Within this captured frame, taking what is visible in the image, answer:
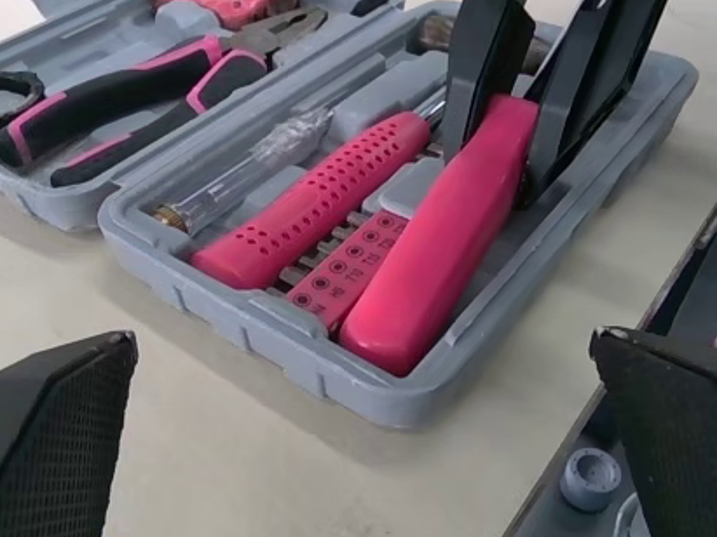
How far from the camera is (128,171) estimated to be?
0.714 feet

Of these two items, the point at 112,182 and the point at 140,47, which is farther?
the point at 140,47

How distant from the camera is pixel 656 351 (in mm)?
89

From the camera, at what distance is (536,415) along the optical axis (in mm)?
163

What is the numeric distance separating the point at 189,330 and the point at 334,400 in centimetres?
4.8

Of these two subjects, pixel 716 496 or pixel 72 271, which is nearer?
pixel 716 496

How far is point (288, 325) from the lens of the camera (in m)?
0.163

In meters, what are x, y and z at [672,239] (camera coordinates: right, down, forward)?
(0.094, -0.008, 0.212)

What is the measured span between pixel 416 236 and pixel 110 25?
21.2 cm

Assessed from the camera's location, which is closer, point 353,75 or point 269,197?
point 269,197

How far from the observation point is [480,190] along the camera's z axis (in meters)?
0.185

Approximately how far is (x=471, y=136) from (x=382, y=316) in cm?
6.6

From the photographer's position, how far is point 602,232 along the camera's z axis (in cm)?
21.3

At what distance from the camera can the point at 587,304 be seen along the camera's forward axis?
0.189 metres

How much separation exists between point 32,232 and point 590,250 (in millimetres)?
175

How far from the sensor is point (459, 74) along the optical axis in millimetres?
193

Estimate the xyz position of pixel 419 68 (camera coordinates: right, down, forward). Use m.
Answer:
(0.023, -0.077, 0.270)

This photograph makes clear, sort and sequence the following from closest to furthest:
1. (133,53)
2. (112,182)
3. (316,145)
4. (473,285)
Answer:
1. (473,285)
2. (112,182)
3. (316,145)
4. (133,53)

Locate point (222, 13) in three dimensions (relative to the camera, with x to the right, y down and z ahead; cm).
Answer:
(-6.2, -11.5, 31.1)

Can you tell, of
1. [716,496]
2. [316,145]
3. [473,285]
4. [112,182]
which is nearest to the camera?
[716,496]

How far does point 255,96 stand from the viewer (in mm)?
252

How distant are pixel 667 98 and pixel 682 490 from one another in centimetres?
20.2

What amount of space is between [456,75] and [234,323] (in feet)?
0.301
